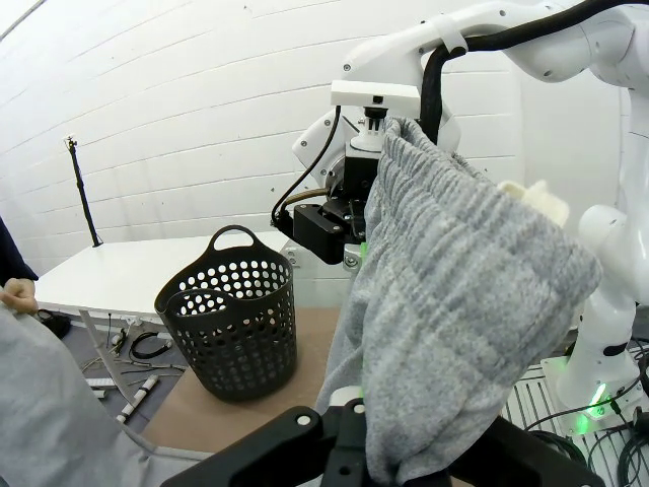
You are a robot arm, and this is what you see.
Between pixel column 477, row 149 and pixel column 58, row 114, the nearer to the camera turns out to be pixel column 477, row 149.
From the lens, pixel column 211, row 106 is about 1.7 m away.
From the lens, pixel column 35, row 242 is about 2.3 m away.
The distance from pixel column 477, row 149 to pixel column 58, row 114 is 2.5 m.
